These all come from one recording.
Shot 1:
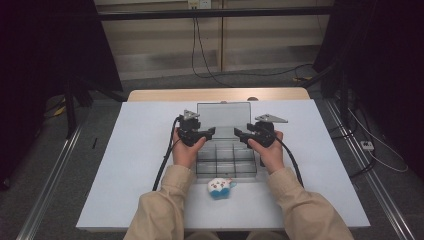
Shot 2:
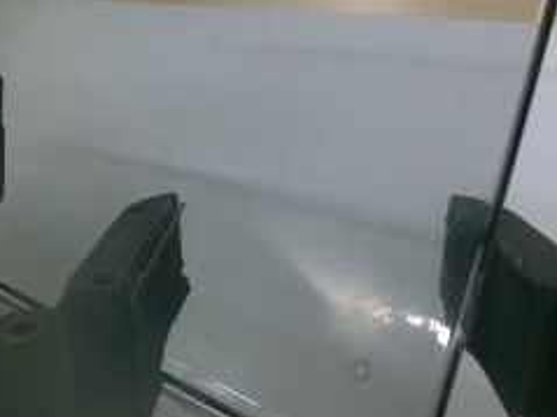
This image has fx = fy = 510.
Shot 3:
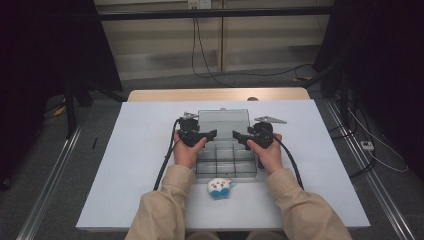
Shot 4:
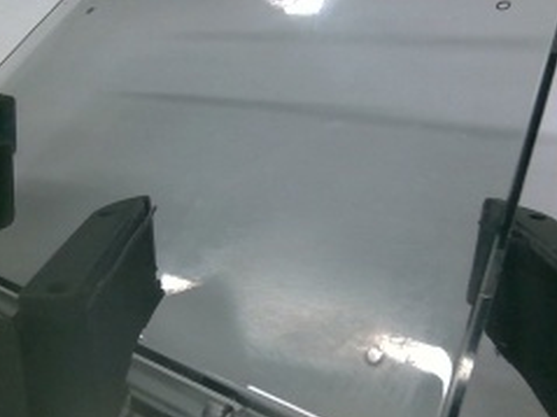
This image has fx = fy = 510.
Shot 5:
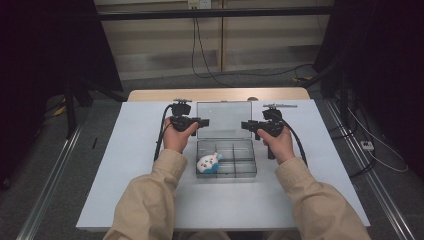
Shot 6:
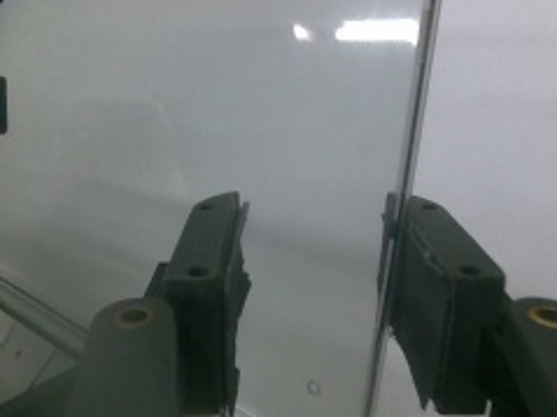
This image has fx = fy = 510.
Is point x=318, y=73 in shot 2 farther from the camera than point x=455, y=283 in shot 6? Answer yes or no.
Yes
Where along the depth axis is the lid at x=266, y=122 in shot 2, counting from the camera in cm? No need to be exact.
23
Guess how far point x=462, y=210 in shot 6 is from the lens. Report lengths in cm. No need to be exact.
18
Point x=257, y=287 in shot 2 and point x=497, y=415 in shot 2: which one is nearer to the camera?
point x=497, y=415 in shot 2
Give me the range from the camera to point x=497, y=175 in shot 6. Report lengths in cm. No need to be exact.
18
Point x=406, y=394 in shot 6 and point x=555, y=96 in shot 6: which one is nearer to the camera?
point x=406, y=394 in shot 6
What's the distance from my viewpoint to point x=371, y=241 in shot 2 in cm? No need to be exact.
17
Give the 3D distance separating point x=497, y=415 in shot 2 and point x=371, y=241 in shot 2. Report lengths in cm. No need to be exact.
6
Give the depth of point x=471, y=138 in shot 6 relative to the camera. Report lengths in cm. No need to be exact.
20
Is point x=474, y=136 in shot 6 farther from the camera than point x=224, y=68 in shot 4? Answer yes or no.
No
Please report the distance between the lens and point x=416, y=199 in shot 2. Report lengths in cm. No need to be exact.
18
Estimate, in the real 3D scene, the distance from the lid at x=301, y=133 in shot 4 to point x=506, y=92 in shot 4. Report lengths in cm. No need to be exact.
7
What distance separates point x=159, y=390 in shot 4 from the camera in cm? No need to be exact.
8
